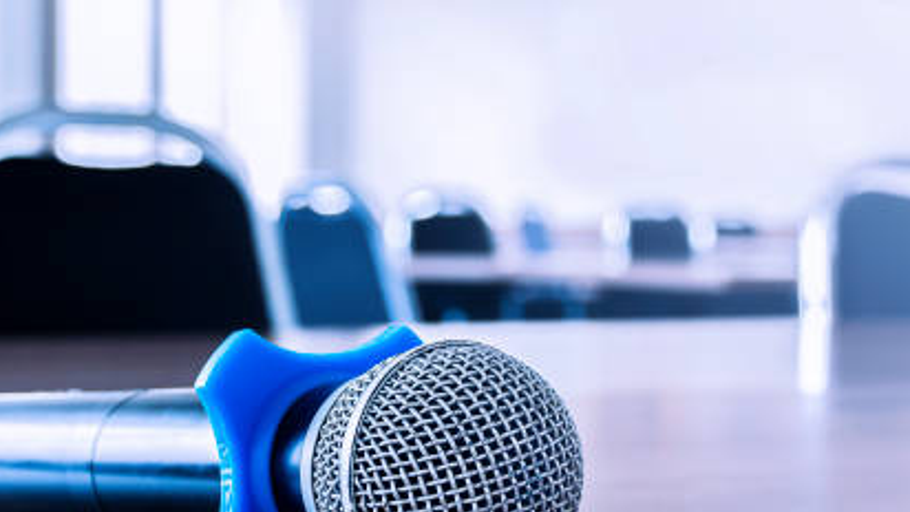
* **Euclidean the silver microphone handle at column 87, row 462–the microphone mesh head at column 445, row 473:** 13 centimetres
* **the silver microphone handle at column 87, row 462 z distance from camera:** 57 centimetres
